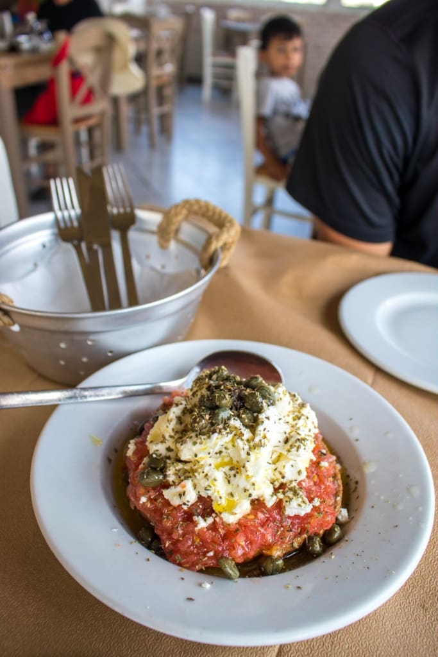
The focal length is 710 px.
From this vantage point, how far off is the fork near (121,219) in millimeters? No need to be exact. Number only. Answer: 593
Need depth of the knife near (89,243) from the camera. Report lengths in millimeters. No need to be exact. Number only. Answer: 585
Along the viewing direction, how far away is the point at (325,141) in millimeters? No need to be exact. Number only. Answer: 750
Please tell me the depth of the point at (349,276) as seen from the camera. Report lengths in millimeters. No need to be exact. Number only. Answer: 645
From the camera's point of view, which is nearer: the point at (305,186) or the point at (356,557)? Answer: point at (356,557)
How far from the fork near (121,219) is the point at (325,141) in millimeters? No need to be exact. Number only. Answer: 271
